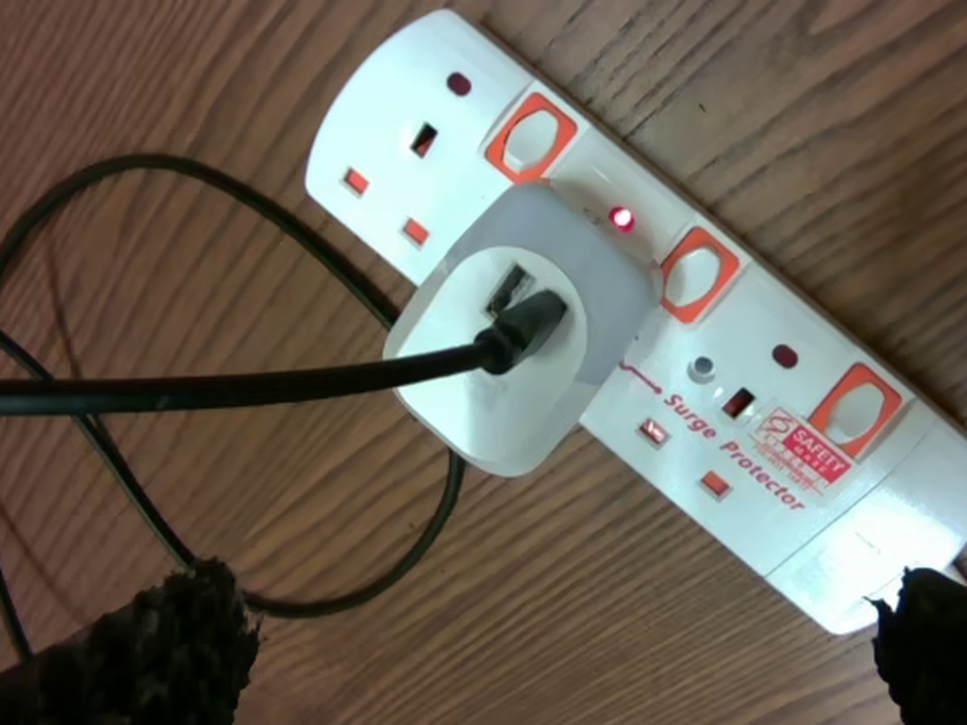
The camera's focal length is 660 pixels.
Exercise: find the lateral displacement from the fingertips to the strip @ column 826, row 454. Give it in m.
Looks like 0.063 m to the right.
Exercise: find the lateral displacement from the fingertips to the white adapter @ column 476, row 417. Give it in m.
Looks like 0.025 m to the left.
How far should the end effector advance along its axis to be level with the strip @ column 826, row 454, in m?
I'd say 0.072 m.
i need the depth for the white adapter @ column 476, row 417
Give it in m.
It's 0.155 m away.
